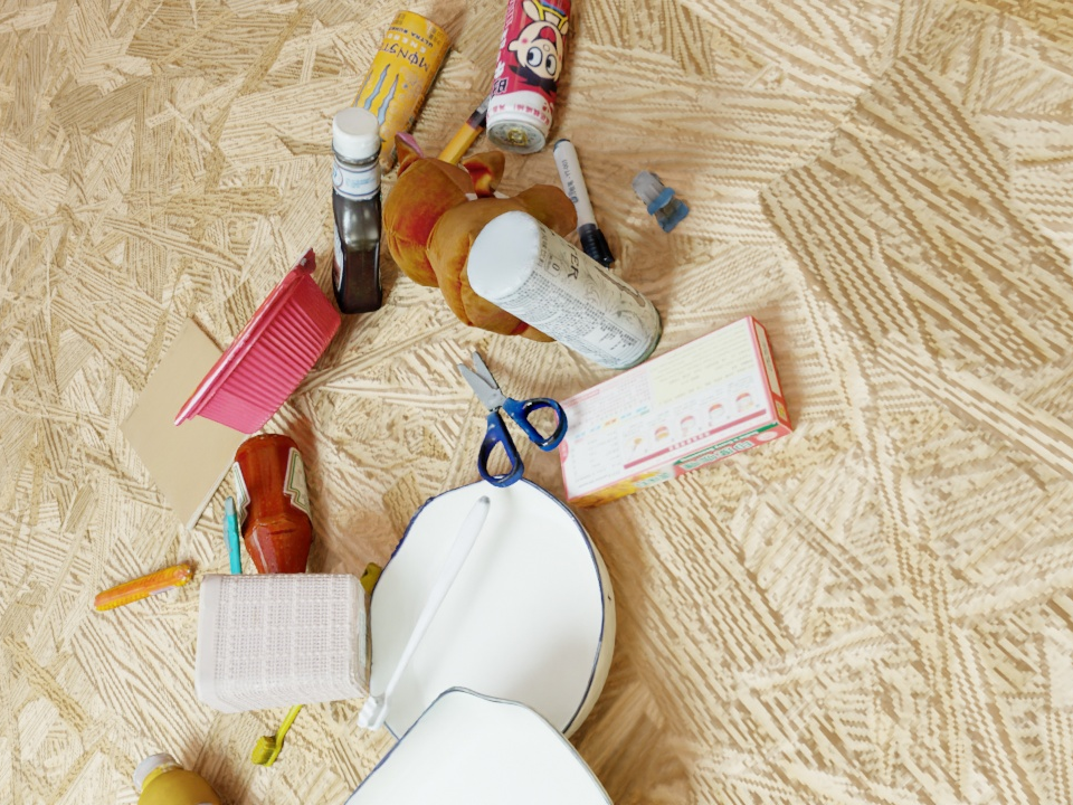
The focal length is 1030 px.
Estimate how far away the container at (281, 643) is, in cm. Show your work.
Edge pixels: (196, 642), (367, 642)
True size across the line of sight ≈ 12.4 cm
Size in pixels = 367 - 196 = 171 px
Distance from the camera = focal length × true size / size in pixels = 1030 × 12.4 / 171 = 74.7 cm
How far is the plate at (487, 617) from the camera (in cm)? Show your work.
Edge pixels: (522, 479), (522, 704)
True size across the line of sight ≈ 15.4 cm
Size in pixels = 704 - 479 = 225 px
Distance from the camera = focal length × true size / size in pixels = 1030 × 15.4 / 225 = 70.5 cm
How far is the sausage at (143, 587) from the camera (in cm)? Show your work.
Edge pixels: (93, 603), (194, 570)
True size across the line of sight ≈ 10.4 cm
Size in pixels = √((194 - 93)² + (603 - 570)²) = 106 px
Distance from the camera = focal length × true size / size in pixels = 1030 × 10.4 / 106 = 101.1 cm
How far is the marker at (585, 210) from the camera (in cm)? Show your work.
Edge pixels: (557, 140), (603, 265)
True size across the line of sight ≈ 10.2 cm
Size in pixels = √((603 - 557)² + (265 - 140)²) = 133 px
Distance from the camera = focal length × true size / size in pixels = 1030 × 10.2 / 133 = 79.0 cm
